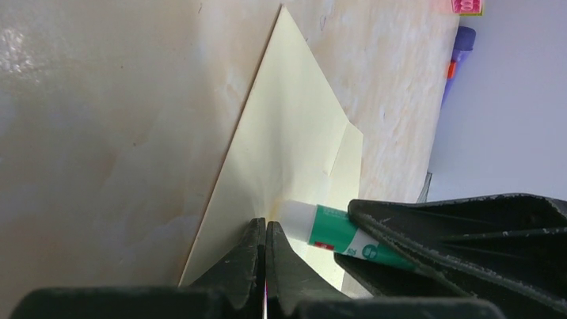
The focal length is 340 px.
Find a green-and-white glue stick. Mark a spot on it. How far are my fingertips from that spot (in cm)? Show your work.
Where the fingertips would meet: pixel (263, 229), depth ~ 14.9 cm
Green-and-white glue stick: pixel (315, 224), depth ~ 15.0 cm
Forward = object depth - fingertip depth = 15.0 - 14.9 = 0.1 cm
Right of the fingertips ~ 2.3 cm
Down from the fingertips ~ -0.2 cm
Total distance = sqrt(forward**2 + right**2 + down**2) = sqrt(0.1**2 + 2.3**2 + (-0.2)**2) = 2.3 cm
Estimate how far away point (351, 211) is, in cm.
14.8
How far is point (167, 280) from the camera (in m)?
0.11
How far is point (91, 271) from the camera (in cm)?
8.8
